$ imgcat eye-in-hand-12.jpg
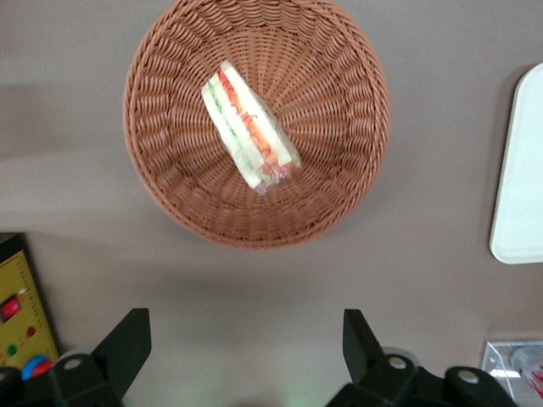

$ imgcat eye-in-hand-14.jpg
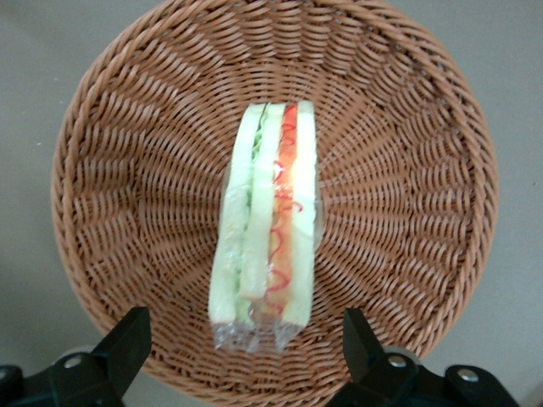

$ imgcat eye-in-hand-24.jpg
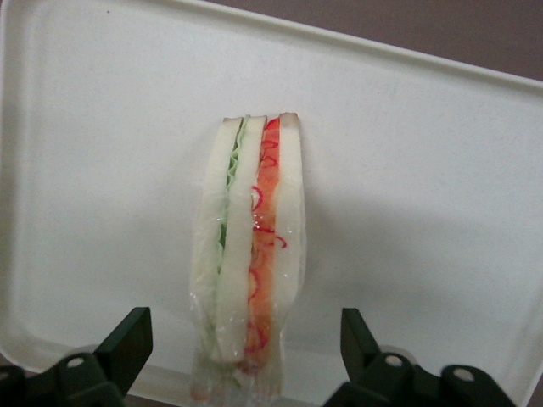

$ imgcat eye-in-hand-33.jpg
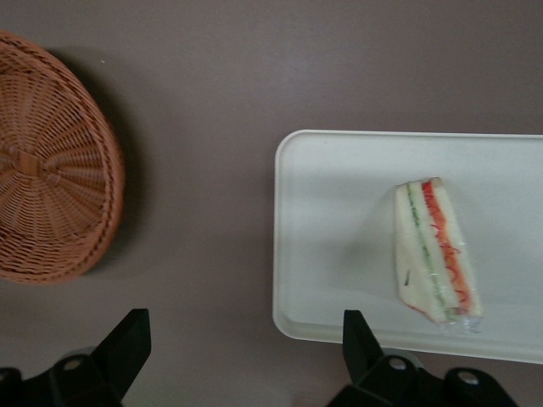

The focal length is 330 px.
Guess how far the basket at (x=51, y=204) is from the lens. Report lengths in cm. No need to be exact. 42cm.
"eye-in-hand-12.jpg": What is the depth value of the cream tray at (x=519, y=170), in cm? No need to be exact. 43cm.
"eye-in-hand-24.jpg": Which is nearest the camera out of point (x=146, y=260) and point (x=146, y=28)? Point (x=146, y=28).
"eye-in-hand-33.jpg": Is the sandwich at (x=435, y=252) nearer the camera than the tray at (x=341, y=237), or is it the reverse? The sandwich.
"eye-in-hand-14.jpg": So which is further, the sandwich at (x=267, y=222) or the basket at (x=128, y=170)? The basket.
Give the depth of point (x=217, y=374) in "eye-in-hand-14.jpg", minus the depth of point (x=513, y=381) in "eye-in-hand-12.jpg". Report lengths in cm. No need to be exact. -30cm.
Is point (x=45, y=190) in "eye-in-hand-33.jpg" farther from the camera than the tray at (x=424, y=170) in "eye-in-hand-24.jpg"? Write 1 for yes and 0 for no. 1
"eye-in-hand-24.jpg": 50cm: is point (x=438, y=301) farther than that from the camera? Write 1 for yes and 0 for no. 0
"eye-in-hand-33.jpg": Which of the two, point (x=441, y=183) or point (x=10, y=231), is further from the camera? Point (x=10, y=231).
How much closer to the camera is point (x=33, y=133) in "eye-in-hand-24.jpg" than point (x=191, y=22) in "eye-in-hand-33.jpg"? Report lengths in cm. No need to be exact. 14cm.
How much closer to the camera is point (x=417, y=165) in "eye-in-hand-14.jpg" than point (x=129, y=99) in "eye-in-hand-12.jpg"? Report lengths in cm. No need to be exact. 10cm.
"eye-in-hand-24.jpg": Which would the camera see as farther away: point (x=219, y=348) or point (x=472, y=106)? Point (x=472, y=106).
